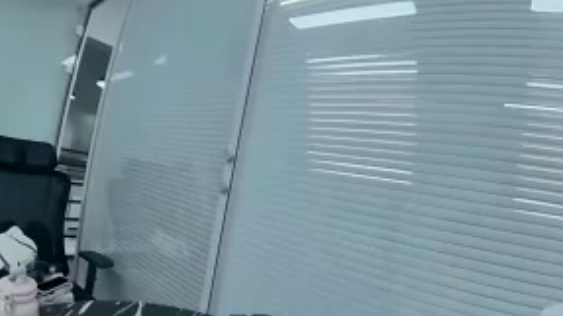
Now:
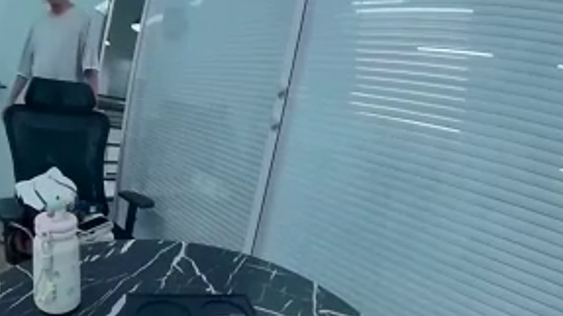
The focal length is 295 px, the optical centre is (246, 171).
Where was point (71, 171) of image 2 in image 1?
[32, 230]
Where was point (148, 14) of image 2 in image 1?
[112, 72]
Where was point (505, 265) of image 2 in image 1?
[454, 302]
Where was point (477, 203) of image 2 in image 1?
[421, 246]
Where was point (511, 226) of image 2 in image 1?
[455, 265]
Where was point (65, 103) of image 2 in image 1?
[28, 162]
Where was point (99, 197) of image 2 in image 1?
[58, 256]
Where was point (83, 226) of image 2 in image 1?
[43, 286]
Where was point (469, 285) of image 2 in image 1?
out of view
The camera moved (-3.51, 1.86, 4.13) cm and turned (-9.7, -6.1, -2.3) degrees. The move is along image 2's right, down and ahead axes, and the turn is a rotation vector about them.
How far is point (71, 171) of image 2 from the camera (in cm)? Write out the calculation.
In image 1: (32, 230)
Lens distortion: too large to triangulate
Estimated depth ≈ 134.4 cm
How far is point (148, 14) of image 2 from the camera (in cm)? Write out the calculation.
In image 1: (112, 72)
Lens distortion: too large to triangulate
Estimated depth ≈ 148.9 cm
